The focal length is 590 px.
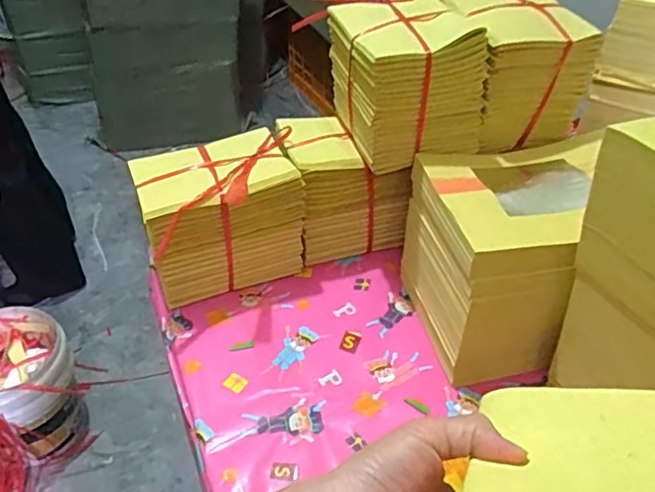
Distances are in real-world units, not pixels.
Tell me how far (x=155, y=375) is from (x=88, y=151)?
3.523ft

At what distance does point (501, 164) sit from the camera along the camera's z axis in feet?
2.036

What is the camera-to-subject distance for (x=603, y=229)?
467 millimetres

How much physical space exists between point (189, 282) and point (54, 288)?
1181 mm

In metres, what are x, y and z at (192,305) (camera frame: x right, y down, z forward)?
(-0.150, 0.065, 0.653)

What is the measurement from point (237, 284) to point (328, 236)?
0.386 feet

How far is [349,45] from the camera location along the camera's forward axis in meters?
0.605

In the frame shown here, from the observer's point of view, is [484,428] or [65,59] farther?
[65,59]

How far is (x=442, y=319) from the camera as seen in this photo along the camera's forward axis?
58.1 cm

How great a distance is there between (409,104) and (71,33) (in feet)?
6.480

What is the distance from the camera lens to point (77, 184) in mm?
2028

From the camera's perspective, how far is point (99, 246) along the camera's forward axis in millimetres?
1845

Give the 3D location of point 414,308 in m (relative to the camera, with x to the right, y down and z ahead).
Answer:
(0.097, 0.071, 0.661)

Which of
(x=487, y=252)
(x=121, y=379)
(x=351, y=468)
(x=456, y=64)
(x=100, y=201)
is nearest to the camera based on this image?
(x=351, y=468)

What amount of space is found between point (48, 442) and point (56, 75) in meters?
1.593

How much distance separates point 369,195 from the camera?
66.5 centimetres

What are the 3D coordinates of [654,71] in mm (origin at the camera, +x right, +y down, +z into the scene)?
(366, -195, 660)

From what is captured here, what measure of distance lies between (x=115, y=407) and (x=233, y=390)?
3.159 feet

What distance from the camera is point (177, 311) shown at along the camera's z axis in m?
0.650

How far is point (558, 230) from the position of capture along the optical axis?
1.700 feet

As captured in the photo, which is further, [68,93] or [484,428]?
[68,93]

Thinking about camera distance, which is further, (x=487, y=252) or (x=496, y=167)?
(x=496, y=167)

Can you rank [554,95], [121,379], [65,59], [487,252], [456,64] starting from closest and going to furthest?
[487,252] → [456,64] → [554,95] → [121,379] → [65,59]
